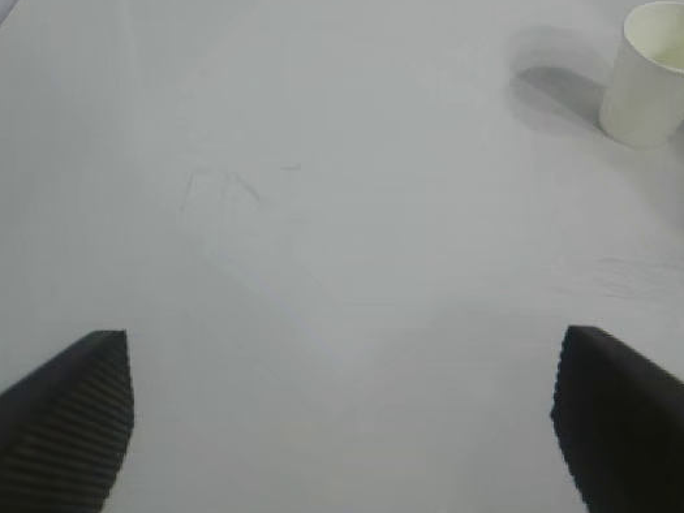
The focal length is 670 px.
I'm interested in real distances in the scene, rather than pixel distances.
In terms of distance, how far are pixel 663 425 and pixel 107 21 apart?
1.955ft

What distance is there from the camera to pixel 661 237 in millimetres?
456

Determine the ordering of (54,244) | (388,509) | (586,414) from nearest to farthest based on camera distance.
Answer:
1. (586,414)
2. (388,509)
3. (54,244)

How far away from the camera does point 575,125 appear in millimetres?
516

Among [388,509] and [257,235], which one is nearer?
[388,509]

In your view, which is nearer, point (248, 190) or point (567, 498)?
point (567, 498)

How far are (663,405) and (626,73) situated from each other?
16.66 inches

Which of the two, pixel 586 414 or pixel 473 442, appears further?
pixel 473 442

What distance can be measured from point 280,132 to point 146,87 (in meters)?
0.119

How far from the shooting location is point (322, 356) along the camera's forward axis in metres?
0.406

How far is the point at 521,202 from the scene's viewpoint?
473 millimetres

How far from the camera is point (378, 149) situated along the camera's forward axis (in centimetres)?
50.0

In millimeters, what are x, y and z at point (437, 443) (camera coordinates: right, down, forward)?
(52, 103, 378)

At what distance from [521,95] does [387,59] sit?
4.52 inches

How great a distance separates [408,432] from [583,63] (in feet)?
1.168

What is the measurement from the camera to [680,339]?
1.355 ft

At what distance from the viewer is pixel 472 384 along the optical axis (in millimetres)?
397

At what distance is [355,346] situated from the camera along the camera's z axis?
0.410m

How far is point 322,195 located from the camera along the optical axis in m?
0.474

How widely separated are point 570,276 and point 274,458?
218 millimetres

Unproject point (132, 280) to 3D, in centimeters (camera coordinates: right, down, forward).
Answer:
(-13.4, 1.5, 43.4)

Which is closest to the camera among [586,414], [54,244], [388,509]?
[586,414]

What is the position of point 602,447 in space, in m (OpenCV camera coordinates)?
(0.041, 0.030, 0.107)
